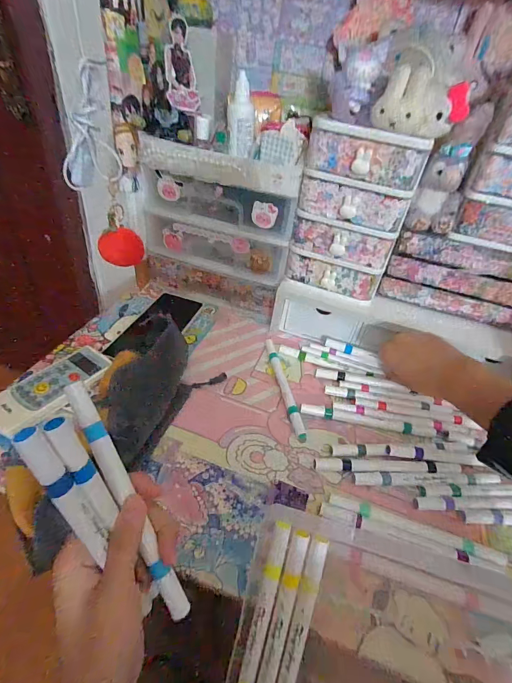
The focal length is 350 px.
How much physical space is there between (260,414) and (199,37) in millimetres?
485

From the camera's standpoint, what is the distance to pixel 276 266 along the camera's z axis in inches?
19.90

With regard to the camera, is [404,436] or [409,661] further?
[404,436]

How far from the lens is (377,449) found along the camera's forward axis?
385 millimetres

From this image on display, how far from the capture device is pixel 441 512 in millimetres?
344

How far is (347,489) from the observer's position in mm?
351

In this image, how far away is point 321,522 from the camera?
0.319 meters

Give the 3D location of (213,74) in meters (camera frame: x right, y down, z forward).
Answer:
(-0.059, -0.367, 0.472)

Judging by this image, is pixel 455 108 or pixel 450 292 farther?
pixel 450 292

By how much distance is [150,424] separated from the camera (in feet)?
1.253

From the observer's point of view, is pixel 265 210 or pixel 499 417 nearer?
pixel 499 417

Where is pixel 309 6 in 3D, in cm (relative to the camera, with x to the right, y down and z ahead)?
(7.1, -44.1, 45.0)

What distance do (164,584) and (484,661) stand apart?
9.91 inches

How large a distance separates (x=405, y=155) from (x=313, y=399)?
295 mm

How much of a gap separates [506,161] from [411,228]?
112mm

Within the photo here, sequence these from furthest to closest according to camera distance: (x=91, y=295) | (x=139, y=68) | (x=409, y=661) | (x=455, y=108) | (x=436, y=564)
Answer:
(x=91, y=295), (x=139, y=68), (x=455, y=108), (x=436, y=564), (x=409, y=661)

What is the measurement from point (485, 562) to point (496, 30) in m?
0.571

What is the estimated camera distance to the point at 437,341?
37.7cm

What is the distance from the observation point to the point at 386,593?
0.956 ft

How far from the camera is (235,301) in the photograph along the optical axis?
0.558 meters

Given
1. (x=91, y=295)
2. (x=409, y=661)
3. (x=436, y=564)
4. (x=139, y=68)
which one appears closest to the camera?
(x=409, y=661)

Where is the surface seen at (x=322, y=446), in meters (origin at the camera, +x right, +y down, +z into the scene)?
(0.075, 0.118, 0.390)

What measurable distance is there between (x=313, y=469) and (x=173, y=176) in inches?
16.35
